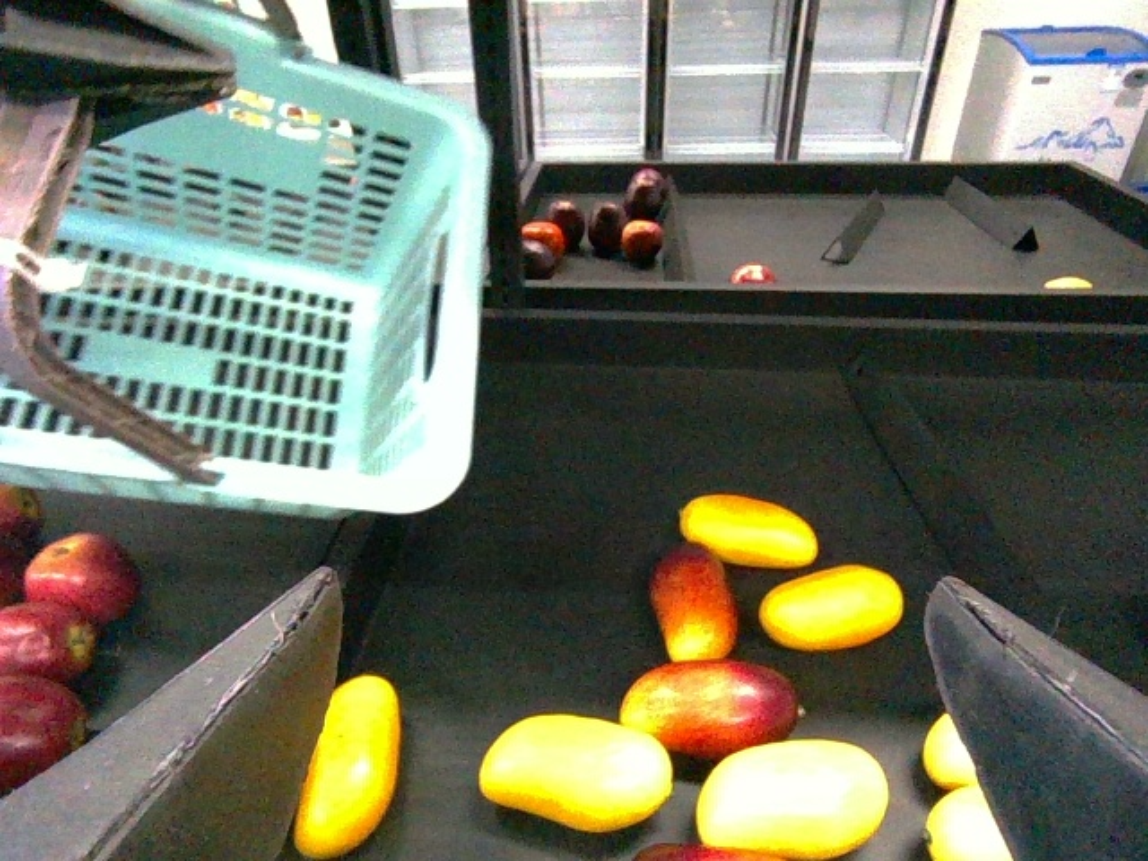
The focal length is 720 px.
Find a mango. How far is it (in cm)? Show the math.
Location: (596, 775)
Opposite edges: (493, 743), (666, 799)
Span in pixels = sqrt((666 - 493)^2 + (799 - 743)^2) = 182 px
Actual span: about 11.6 cm
Distance from the camera = focal length * actual span / span in pixels = 720 * 11.6 / 182 = 45.9 cm
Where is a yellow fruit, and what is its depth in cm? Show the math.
Location: (802, 799)
Opposite edges: (698, 800), (887, 800)
Span in pixels = 887 - 698 = 189 px
Actual span: about 11.5 cm
Distance from the camera = focal length * actual span / span in pixels = 720 * 11.5 / 189 = 43.8 cm
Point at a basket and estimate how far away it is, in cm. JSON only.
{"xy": [277, 243], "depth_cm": 58.4}
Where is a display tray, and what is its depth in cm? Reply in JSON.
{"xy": [551, 626], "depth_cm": 60.2}
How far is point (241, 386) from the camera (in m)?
0.567
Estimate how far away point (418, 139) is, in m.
0.518
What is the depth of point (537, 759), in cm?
45.4
